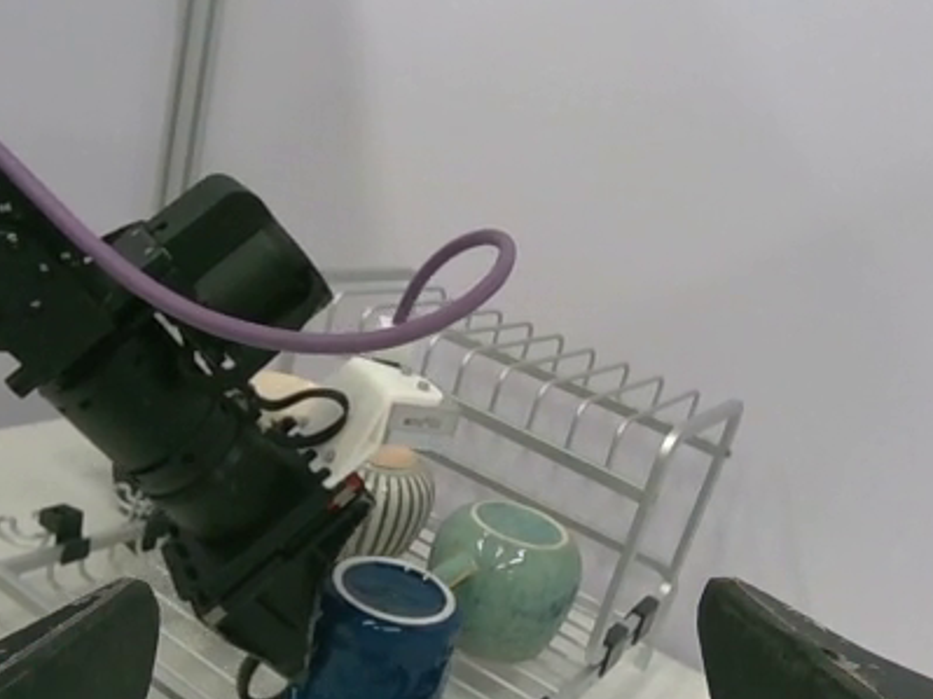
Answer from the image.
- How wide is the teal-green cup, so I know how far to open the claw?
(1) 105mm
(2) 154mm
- 1
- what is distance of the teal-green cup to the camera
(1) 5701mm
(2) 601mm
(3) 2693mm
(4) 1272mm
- 2
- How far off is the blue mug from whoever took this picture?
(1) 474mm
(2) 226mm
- 1
